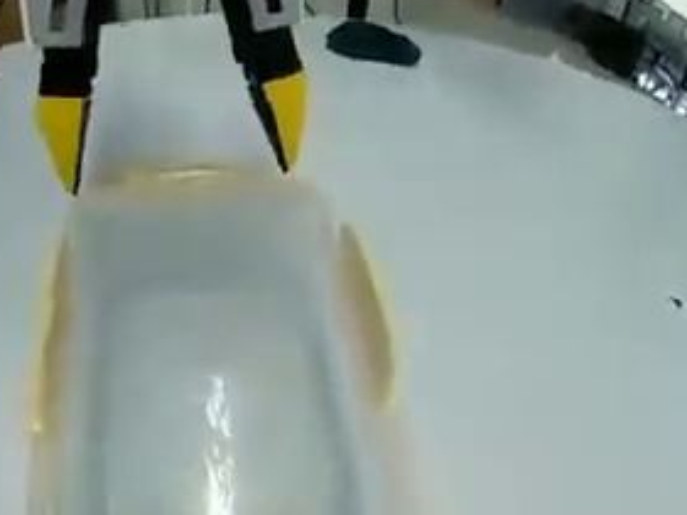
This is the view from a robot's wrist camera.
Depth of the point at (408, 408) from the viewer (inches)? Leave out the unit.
9.4
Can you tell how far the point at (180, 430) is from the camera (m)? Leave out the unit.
0.205
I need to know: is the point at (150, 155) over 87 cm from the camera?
Nope.
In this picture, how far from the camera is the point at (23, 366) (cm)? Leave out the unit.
21.2
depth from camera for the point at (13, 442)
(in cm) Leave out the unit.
18.3
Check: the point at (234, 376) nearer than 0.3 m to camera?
Yep.
